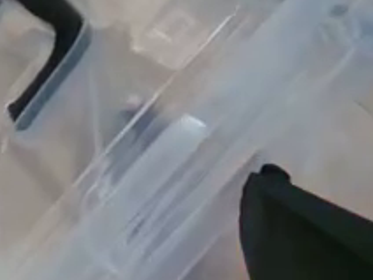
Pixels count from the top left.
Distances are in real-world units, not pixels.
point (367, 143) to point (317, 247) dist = 26.9 cm
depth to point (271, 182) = 10.2 cm
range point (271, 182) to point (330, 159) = 24.8 cm
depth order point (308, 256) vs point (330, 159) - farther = Point (330, 159)
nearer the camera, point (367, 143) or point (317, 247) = Point (317, 247)
